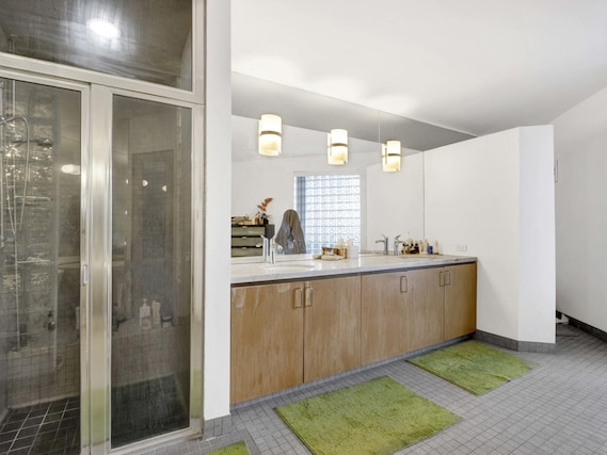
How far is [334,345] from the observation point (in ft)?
8.06

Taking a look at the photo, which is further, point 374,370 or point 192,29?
point 374,370

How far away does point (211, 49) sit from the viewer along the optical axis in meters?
1.79

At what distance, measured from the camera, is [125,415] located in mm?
1636

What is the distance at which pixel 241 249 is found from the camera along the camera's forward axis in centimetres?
264

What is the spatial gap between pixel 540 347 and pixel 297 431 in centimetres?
280

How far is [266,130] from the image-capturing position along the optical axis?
2.71m

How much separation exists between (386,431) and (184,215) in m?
1.80

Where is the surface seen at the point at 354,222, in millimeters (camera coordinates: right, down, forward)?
(565, -60, 3446)

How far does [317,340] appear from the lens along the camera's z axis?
2.36 m

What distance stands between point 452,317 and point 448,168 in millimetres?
1746

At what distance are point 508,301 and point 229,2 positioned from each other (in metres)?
3.68

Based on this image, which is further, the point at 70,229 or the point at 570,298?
the point at 570,298

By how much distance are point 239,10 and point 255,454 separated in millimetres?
2755

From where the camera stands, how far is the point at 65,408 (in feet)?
4.93

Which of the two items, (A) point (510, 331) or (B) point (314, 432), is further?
(A) point (510, 331)

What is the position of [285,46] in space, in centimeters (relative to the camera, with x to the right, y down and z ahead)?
(-15, -144, 242)

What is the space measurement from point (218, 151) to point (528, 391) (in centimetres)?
290

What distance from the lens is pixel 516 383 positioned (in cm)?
258

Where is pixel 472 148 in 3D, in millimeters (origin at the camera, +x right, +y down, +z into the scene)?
(1915, -902, 3581)

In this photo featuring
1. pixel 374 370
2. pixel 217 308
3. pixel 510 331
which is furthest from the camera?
pixel 510 331

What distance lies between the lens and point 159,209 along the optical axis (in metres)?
1.72

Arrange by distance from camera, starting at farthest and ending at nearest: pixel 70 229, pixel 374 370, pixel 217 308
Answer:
1. pixel 374 370
2. pixel 217 308
3. pixel 70 229
